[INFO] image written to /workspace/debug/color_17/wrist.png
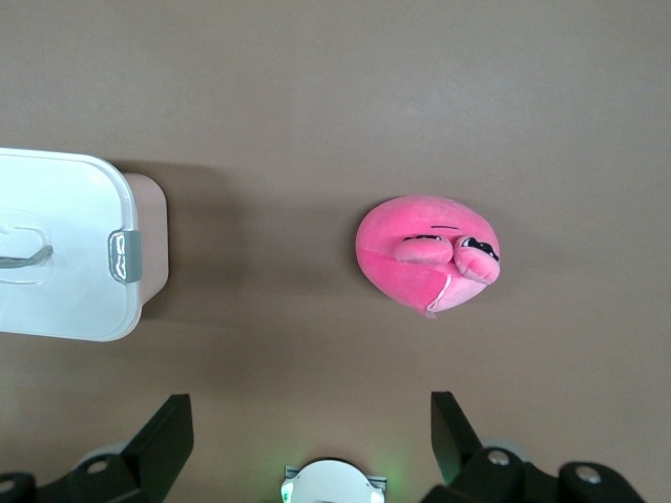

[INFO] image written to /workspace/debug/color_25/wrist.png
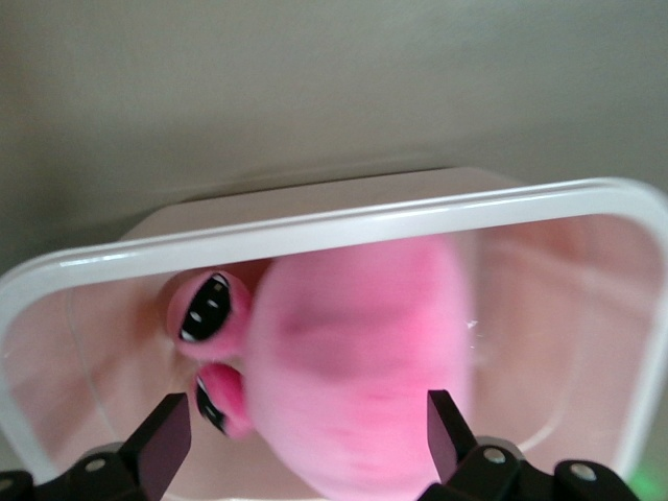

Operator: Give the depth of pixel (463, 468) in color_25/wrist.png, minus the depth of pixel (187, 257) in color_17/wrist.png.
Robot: -560 mm
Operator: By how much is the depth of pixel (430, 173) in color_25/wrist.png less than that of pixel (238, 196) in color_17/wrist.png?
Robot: 349 mm
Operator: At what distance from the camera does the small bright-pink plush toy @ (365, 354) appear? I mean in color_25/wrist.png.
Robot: 200 mm
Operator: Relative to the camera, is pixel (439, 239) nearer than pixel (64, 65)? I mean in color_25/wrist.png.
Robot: yes
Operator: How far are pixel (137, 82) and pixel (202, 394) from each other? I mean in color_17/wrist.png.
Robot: 522 mm
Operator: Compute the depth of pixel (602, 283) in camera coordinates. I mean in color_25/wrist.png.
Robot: 219 mm
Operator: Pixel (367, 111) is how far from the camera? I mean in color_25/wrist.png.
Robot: 280 mm
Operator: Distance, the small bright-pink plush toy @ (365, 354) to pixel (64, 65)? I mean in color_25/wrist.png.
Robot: 253 mm
